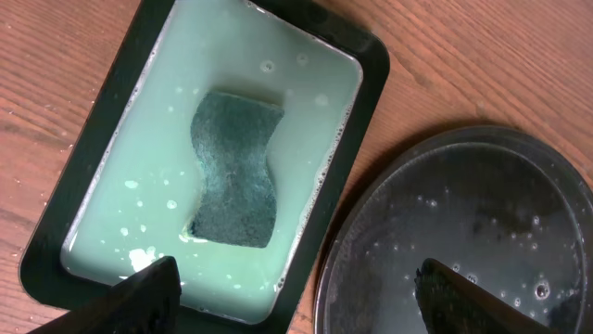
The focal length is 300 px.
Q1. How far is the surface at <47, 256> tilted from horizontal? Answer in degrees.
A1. approximately 59°

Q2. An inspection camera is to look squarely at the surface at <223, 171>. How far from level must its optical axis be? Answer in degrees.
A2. approximately 80°

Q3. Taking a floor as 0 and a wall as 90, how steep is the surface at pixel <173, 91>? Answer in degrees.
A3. approximately 0°

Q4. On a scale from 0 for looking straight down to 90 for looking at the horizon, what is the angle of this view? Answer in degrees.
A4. approximately 15°

